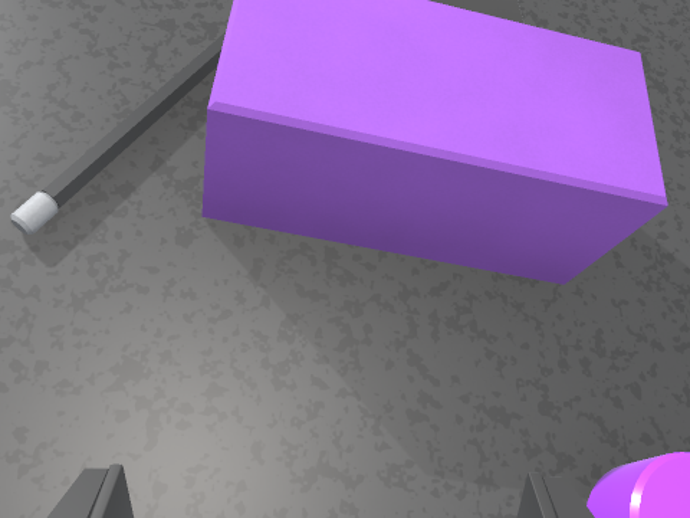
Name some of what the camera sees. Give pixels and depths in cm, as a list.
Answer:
- pencil [114,143]: 17.2 cm
- block [430,134]: 14.2 cm

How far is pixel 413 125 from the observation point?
142mm

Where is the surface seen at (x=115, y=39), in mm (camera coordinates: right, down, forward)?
(-72, -69, 196)

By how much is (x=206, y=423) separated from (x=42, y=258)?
60mm

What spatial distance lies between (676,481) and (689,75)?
170mm

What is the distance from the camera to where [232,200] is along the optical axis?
165mm

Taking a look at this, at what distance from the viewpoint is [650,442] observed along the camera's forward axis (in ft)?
0.578

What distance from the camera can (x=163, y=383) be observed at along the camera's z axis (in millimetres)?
153

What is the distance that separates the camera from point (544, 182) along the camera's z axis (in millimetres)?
147

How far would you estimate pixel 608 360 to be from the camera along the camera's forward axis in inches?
7.27

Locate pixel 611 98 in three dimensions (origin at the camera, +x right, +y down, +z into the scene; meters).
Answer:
(0.067, -0.041, 0.161)

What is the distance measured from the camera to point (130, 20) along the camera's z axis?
20.0 centimetres

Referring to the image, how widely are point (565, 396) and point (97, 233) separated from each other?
0.444ft

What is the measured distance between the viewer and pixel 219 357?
0.159m

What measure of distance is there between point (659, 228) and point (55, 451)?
19.2 centimetres
